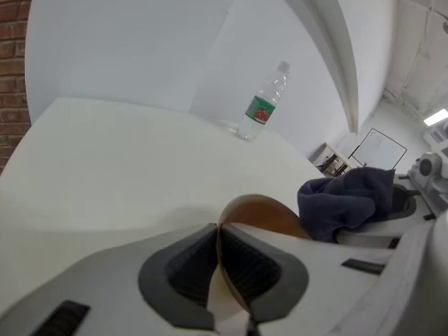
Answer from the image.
[INFO] the bottle at <266, 99> depth (metres): 0.320
[INFO] the bottle at <266, 99> measured width (metres): 0.057
